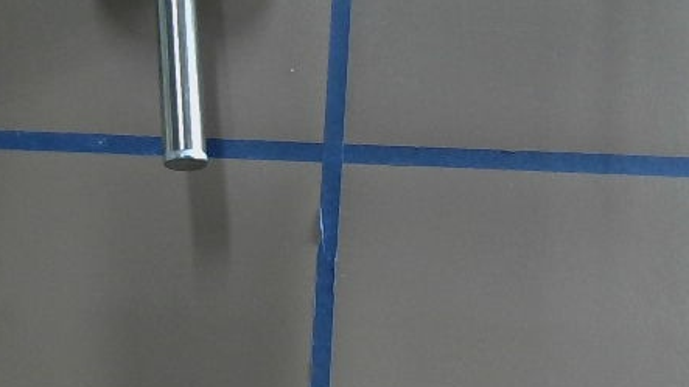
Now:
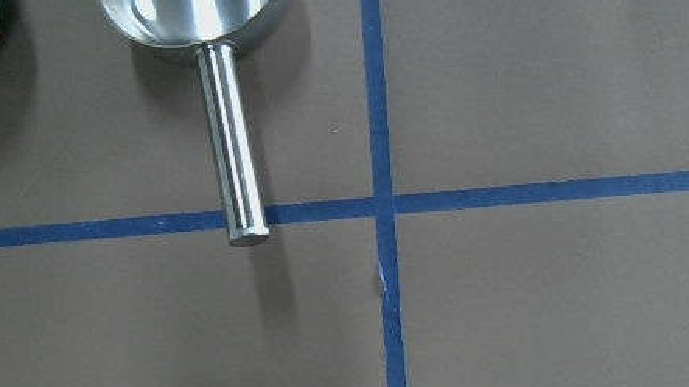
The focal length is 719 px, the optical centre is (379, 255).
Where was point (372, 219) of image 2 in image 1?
[319, 165]
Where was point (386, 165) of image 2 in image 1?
[340, 112]
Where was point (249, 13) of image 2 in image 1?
out of view
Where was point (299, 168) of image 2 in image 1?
[250, 104]
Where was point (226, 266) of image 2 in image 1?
[162, 195]
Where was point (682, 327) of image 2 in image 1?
[614, 310]
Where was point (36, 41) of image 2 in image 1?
out of view
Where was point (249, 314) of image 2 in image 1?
[180, 247]
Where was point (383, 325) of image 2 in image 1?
[316, 274]
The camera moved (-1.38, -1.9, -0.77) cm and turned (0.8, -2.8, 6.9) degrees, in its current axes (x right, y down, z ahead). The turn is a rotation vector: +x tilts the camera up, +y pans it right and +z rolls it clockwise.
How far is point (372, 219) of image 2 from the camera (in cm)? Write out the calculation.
In image 1: (319, 165)
Lens distortion: small
Without the rotation = (319, 165) rotated by (-0.8, 2.8, -6.9) degrees = (345, 181)
Shift in y = 181 - 219 = -38 px
Pixels from centre = 181 - 255 = -74 px
Depth = (focal length * move down - pixels from centre * move ahead) / shift = (719 * (-1.9) - (-74) * (-0.77)) / (-38) = (-1366.1 - 56.98) / (-38) = -1423.08 / (-38) = 37.4 cm
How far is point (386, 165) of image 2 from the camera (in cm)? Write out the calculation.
In image 1: (340, 112)
Lens distortion: small
Without the rotation = (340, 112) rotated by (-0.8, 2.8, -6.9) degrees = (359, 126)
Shift in y = 126 - 165 = -39 px
Pixels from centre = 126 - 255 = -129 px
Depth = (focal length * move down - pixels from centre * move ahead) / shift = (719 * (-1.9) - (-129) * (-0.77)) / (-39) = (-1366.1 - 99.33) / (-39) = -1465.43 / (-39) = 37.6 cm
